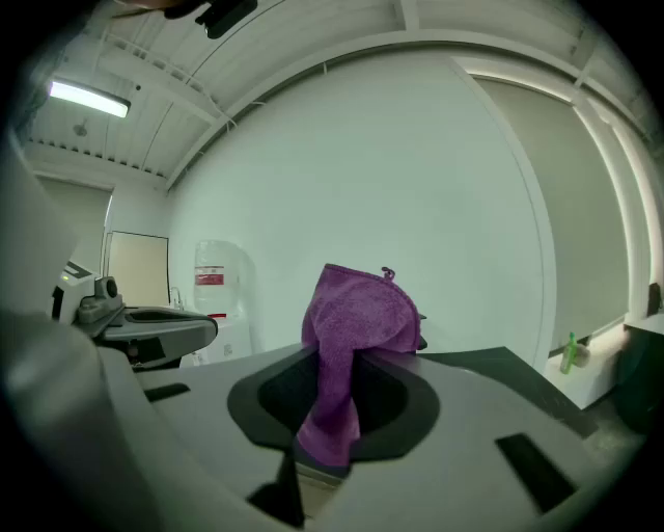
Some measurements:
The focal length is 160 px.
distance from camera to point <473, 307>: 18.1 inches
point <403, 354> ↔ the cloth at <353, 323> distance: 1.5 inches
the cloth at <353, 323> vs point <267, 293> closest: the cloth at <353, 323>
far object point <382, 162> vs point <220, 323>: point <220, 323>
point <267, 293> distance from point <329, 355>: 32.9 inches
range to point <329, 355>: 3.7 inches
farther from lens, point <283, 377> or point <403, 354>: point <403, 354>
